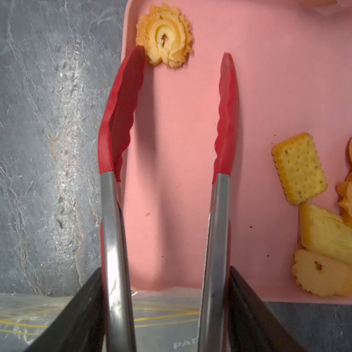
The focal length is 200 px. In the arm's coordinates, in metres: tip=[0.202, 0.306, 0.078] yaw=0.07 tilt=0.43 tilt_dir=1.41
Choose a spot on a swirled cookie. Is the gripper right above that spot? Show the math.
Swirled cookie: pixel (164, 35)
Where the gripper would land: (159, 233)
Offset right in the image ≈ 0.002 m
Offset up in the image ≈ 0.142 m
Image right, in the arm's axes = (cos(yaw), sin(yaw)) = (cos(0.07), sin(0.07)) = (0.998, 0.070)
Image up, in the arm's axes = (-sin(yaw), cos(yaw)) = (-0.070, 0.998)
Move = offset right · image right + offset up · image up = 0.002 · (0.998, 0.070) + 0.142 · (-0.070, 0.998) = (-0.008, 0.142) m
Target = tip + move = (0.202, 0.306) + (-0.008, 0.142) = (0.194, 0.448) m
Length of the move = √((-0.008)² + 0.142²) = 0.142 m
Lined up (within 0.02 m)? 0.142 ≥ 0.02, so no
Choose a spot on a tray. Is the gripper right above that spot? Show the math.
Tray: pixel (285, 76)
Where the gripper would land: (159, 233)
Offset right in the image ≈ 0.100 m
Offset up in the image ≈ 0.119 m
Image right, in the arm's axes = (cos(yaw), sin(yaw)) = (cos(0.07), sin(0.07)) = (0.998, 0.070)
Image up, in the arm's axes = (-sin(yaw), cos(yaw)) = (-0.070, 0.998)
Move = offset right · image right + offset up · image up = 0.100 · (0.998, 0.070) + 0.119 · (-0.070, 0.998) = (0.091, 0.126) m
Target = tip + move = (0.202, 0.306) + (0.091, 0.126) = (0.293, 0.432) m
Length of the move = √(0.091² + 0.126²) = 0.155 m
Lined up (within 0.02 m)? 0.155 ≥ 0.02, so no
